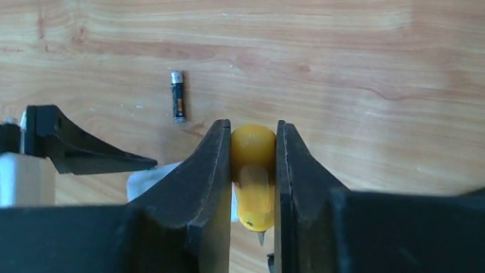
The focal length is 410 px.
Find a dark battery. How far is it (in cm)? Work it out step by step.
Location: (176, 76)
Opposite edges: (176, 71), (179, 122)
Apparent span = sqrt((179 - 176)^2 + (122 - 71)^2) = 51 px
Actual span ≈ 4.2 cm
Distance from the camera = focal length * actual span / apparent span = 410 * 4.2 / 51 = 33.8 cm
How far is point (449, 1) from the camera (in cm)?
22.0
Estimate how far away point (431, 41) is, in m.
0.225
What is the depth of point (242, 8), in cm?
30.6
